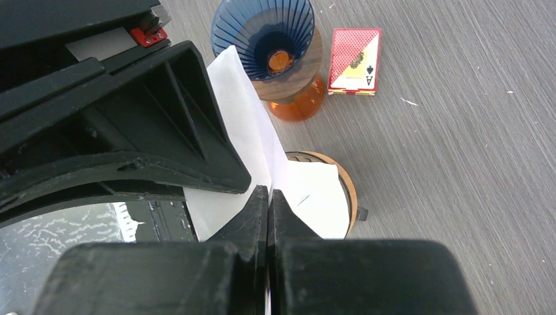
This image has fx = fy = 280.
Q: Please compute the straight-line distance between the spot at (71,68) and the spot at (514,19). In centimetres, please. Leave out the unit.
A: 50
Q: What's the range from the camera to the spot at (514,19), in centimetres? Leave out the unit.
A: 37
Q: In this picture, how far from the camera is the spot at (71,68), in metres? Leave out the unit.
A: 0.08
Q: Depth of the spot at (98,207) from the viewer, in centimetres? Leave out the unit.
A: 50
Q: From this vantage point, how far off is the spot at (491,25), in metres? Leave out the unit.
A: 0.38
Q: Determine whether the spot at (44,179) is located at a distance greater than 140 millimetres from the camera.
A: No
